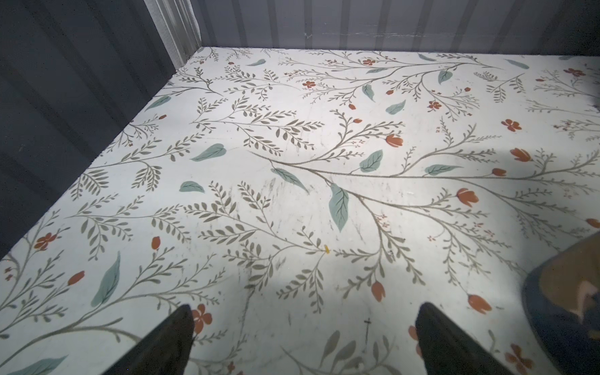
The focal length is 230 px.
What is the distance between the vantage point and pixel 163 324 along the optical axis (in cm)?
8.0

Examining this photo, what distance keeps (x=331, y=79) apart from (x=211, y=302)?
0.256 metres

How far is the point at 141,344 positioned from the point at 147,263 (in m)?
0.101

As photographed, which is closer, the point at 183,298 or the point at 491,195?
the point at 183,298

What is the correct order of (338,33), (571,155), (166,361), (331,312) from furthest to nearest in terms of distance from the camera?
(338,33) > (571,155) > (331,312) > (166,361)

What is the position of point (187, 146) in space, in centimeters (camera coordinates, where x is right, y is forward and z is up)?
(-11.0, 22.6, 3.8)

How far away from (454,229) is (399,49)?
312mm

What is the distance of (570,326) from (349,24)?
1.265 feet

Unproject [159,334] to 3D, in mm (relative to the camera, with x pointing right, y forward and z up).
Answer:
(-46, 76, -45)

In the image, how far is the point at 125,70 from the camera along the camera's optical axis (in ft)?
1.022

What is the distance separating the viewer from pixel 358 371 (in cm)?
11.6

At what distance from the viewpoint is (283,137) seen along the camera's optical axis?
0.738 feet

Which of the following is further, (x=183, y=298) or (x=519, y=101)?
(x=519, y=101)

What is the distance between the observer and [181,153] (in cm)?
22.0

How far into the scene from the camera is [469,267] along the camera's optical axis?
142mm

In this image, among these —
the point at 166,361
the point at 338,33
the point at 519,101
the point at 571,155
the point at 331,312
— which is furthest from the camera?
the point at 338,33

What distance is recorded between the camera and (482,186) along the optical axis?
17.6 centimetres

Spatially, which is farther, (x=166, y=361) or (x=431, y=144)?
(x=431, y=144)

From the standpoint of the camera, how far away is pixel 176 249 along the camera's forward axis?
0.533 ft

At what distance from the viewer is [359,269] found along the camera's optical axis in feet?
0.479

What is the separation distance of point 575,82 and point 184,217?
0.429 m

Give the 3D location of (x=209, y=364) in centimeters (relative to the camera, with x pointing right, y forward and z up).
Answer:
(-4.8, 12.3, -8.8)

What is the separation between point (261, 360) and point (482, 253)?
0.149 m
